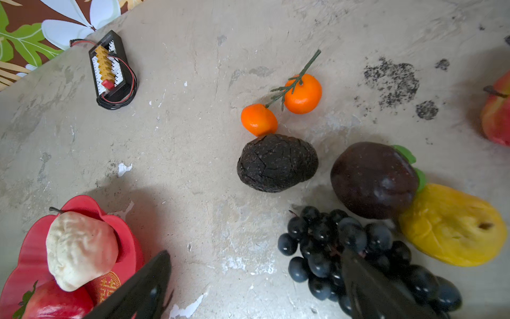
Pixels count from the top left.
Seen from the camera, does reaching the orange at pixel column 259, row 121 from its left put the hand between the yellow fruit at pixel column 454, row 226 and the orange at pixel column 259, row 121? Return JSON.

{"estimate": "no"}

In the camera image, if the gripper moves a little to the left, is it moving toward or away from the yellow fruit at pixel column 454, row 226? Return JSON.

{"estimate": "away from"}

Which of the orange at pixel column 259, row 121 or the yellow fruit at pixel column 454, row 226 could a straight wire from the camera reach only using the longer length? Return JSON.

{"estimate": "the orange"}

